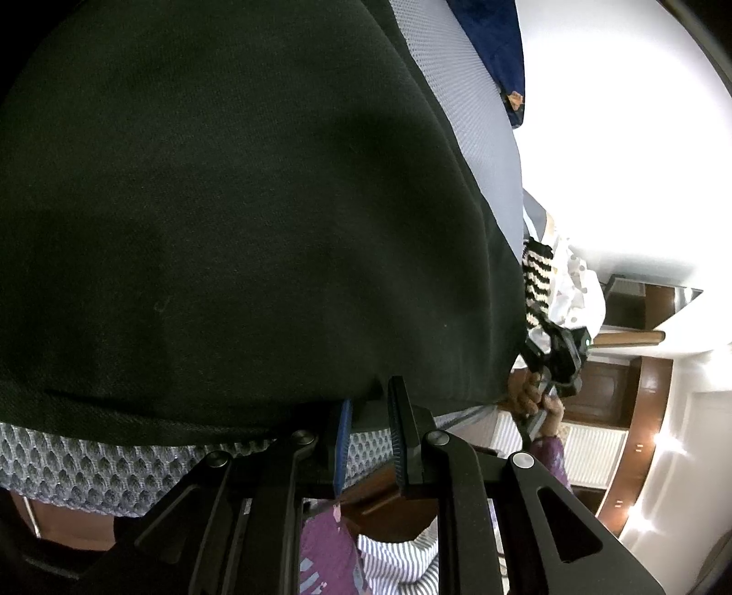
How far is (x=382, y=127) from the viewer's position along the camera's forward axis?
0.344ft

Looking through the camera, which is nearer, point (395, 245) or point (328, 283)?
point (328, 283)

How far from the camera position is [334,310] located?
0.106 metres

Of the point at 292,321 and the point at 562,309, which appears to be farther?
the point at 562,309

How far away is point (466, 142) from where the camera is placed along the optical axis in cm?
23.9

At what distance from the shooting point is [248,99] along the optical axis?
0.066 m

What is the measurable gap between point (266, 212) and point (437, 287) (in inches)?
4.31

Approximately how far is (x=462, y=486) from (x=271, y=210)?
0.095 m

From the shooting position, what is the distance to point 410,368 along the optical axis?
15.0cm

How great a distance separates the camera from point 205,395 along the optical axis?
71 mm

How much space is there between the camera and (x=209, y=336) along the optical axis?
72 mm

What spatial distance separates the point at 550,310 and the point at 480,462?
102.9 cm

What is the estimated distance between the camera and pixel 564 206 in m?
0.716

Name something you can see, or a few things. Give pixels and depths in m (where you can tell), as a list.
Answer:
- grey mesh bed cover (485, 151)
- dark green-black pants (237, 219): 0.074 m

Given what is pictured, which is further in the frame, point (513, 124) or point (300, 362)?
point (513, 124)

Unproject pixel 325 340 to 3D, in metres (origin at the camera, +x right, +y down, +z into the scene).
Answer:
(-0.015, 0.011, 0.103)

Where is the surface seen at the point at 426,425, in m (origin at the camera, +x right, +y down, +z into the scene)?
(0.020, 0.039, 0.089)
